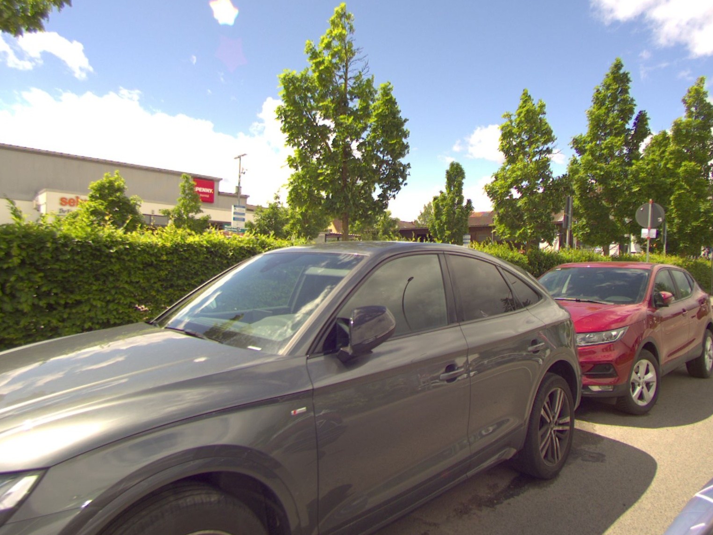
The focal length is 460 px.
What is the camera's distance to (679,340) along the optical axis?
571cm

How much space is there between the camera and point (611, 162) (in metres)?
16.8

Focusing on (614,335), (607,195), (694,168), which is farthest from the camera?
(694,168)

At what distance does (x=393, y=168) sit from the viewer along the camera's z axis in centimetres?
850

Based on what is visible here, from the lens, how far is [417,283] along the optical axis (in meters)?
2.92

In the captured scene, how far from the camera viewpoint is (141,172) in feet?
128

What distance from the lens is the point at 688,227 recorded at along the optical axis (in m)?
23.5

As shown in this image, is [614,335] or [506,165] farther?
[506,165]

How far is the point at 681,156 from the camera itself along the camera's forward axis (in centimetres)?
2358

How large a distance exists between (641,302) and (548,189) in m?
8.28

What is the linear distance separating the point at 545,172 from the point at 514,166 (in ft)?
2.82

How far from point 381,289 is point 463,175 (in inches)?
1600

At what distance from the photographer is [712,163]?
23.8 metres

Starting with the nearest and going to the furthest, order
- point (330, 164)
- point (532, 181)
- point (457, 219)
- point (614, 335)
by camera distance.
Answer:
point (614, 335) < point (330, 164) < point (532, 181) < point (457, 219)

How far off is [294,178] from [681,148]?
76.2ft

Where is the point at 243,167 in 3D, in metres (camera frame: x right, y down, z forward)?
(-6.26, -5.27, 25.23)

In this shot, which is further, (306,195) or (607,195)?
(607,195)

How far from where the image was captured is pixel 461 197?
41.8m

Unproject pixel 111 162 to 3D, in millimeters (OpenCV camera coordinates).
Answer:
(-20117, -8224, 37145)

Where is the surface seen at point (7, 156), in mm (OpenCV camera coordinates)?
(-25367, -7727, 32644)

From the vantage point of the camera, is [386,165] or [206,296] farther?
[386,165]

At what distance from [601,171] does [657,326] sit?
13.2 metres

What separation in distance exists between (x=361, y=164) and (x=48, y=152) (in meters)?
35.5
